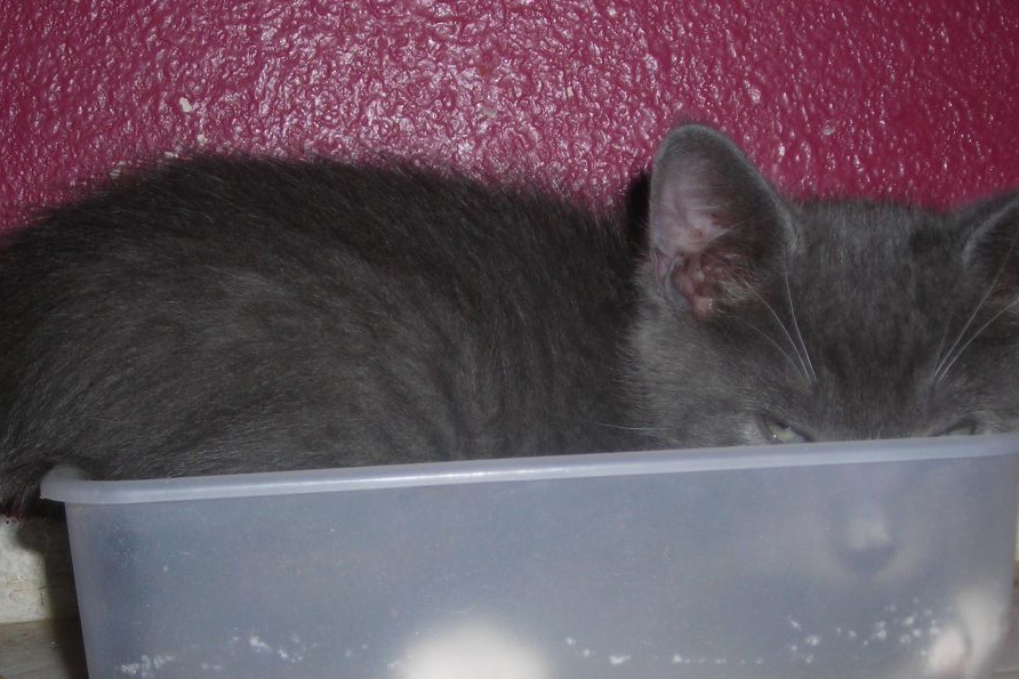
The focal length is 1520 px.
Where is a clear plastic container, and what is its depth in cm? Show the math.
Pixel: (546, 595)
Opposite edges: (86, 616), (1007, 572)
Size in the image = sqrt((1007 - 86)**2 + (616 - 572)**2) = 922 px
Actual size ~ 18.5 cm
Distance from the camera = focal length * actual size / size in the image = 1520 * 18.5 / 922 = 30.5 cm
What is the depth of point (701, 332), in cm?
34.9
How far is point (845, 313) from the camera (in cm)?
33.5
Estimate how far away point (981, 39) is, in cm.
42.0
